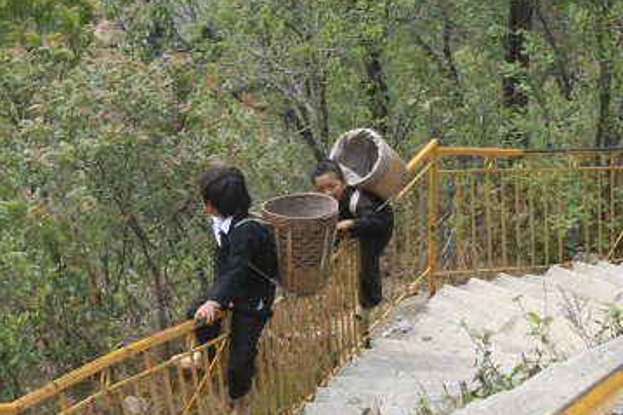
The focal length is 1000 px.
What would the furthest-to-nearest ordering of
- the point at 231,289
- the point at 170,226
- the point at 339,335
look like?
the point at 170,226 → the point at 339,335 → the point at 231,289

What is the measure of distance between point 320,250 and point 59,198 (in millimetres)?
2838

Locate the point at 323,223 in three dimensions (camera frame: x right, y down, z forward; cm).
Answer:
(7, 9, 576)

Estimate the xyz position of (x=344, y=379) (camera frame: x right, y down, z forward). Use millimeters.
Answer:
(222, 1168, 6804)

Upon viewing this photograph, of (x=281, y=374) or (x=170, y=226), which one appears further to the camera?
(x=170, y=226)

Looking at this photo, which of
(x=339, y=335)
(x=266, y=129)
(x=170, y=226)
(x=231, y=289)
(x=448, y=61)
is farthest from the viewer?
(x=448, y=61)

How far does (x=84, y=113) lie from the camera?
23.9 ft

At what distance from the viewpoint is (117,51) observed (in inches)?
347

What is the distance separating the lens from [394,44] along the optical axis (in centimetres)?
1470

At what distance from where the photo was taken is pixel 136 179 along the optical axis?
751cm

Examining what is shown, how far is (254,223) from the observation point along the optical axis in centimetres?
555

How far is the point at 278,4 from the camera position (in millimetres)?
12347

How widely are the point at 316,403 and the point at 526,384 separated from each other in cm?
221

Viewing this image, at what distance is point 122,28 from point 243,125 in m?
7.49

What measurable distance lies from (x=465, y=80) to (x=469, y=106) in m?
0.58

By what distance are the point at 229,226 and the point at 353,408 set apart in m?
1.54

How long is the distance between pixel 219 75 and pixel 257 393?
6.61 metres

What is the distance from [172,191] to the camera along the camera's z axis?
7.69 meters

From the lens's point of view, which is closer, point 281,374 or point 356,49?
point 281,374

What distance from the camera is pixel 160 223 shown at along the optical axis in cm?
821

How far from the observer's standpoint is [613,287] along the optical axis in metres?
8.48

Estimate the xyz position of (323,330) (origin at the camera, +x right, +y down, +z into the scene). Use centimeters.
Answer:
(8, 85, 688)

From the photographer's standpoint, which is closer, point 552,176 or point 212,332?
point 212,332
